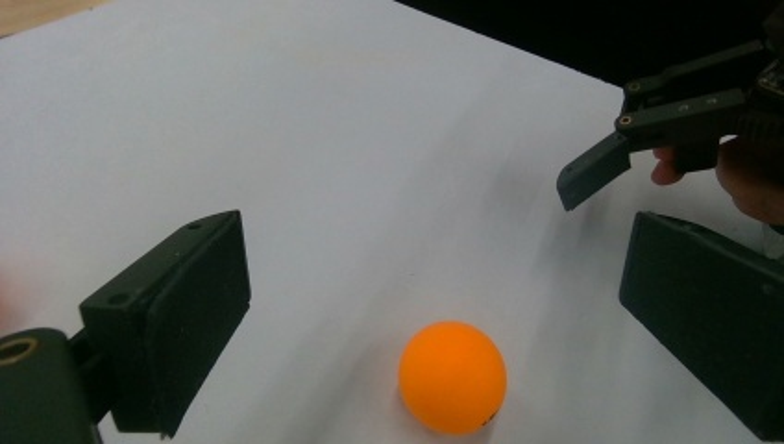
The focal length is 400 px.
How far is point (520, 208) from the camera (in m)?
0.243
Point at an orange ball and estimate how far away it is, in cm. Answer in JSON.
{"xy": [453, 369], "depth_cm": 13.6}
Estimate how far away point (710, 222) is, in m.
0.263
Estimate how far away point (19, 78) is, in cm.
23.9
